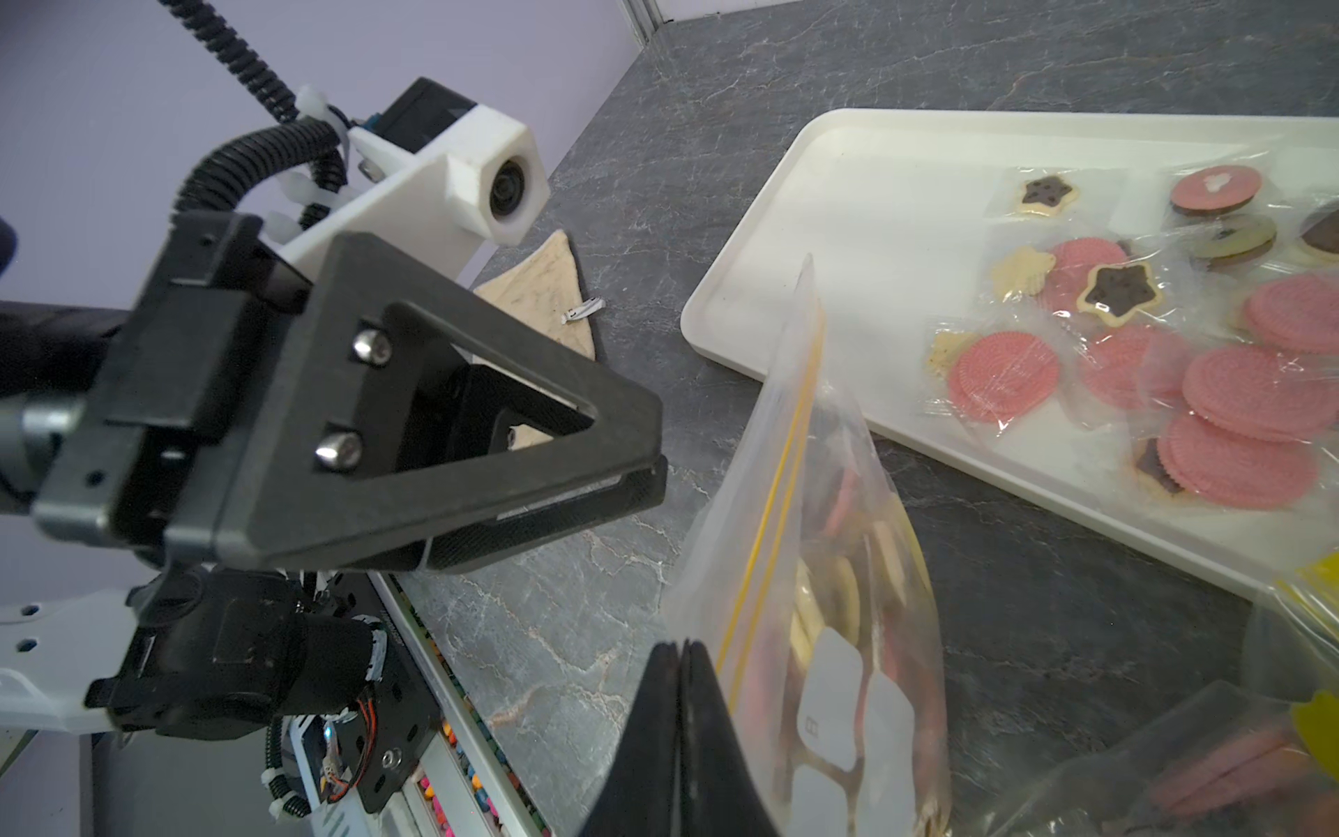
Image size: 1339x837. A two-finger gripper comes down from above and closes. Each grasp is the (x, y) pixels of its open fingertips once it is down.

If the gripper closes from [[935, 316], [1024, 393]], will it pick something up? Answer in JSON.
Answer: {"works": false, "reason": "finger_hits_object"}

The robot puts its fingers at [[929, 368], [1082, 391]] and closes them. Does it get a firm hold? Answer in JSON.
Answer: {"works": true}

